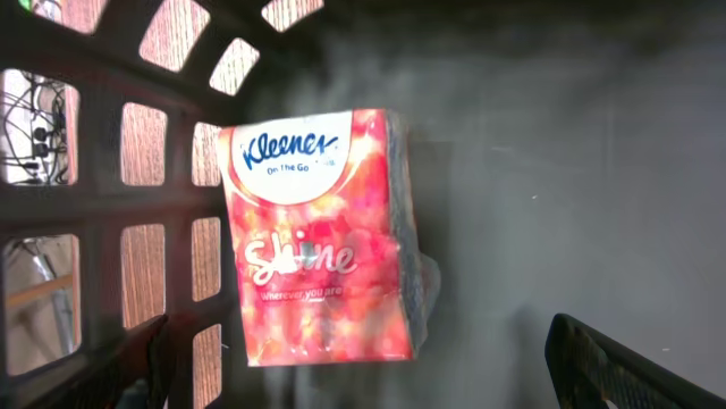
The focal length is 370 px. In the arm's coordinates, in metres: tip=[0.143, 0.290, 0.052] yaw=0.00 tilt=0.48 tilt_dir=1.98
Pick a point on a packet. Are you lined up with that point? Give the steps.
Packet: pixel (338, 288)
Where the gripper would land: (361, 333)
Offset right in the picture ≈ -0.007 m
Offset up in the picture ≈ 0.011 m
Picture right, in the arm's axes = (cos(yaw), sin(yaw)) = (cos(0.00), sin(0.00)) = (1.000, 0.000)
Picture up, in the arm's axes = (-sin(yaw), cos(yaw)) = (0.000, 1.000)
Move = offset right * picture right + offset up * picture up = -0.007 * (1.000, 0.000) + 0.011 * (0.000, 1.000) = (-0.007, 0.011) m
New position = tip + move = (0.143, 0.290) + (-0.007, 0.011) = (0.136, 0.301) m
Length of the move = sqrt((-0.007)^2 + 0.011^2) = 0.013 m
Lined up (within 0.02 m)? 0.013 < 0.02, so yes
